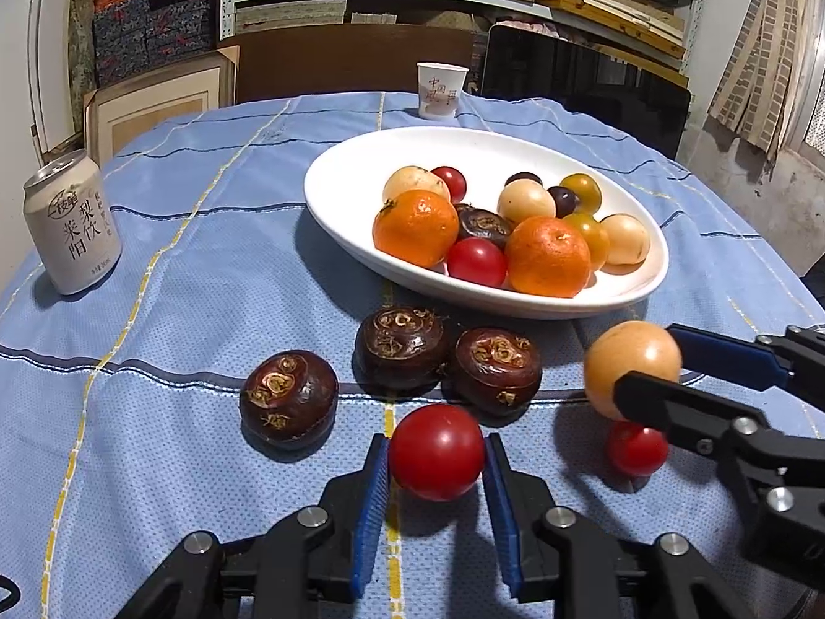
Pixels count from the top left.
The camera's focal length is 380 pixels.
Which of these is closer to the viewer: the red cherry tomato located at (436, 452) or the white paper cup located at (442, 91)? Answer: The red cherry tomato
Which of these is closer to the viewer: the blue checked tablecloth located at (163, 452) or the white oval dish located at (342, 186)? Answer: The blue checked tablecloth
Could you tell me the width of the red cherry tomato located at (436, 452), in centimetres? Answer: Approximately 2.9 cm
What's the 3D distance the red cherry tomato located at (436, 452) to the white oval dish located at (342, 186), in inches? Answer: Approximately 8.4 in
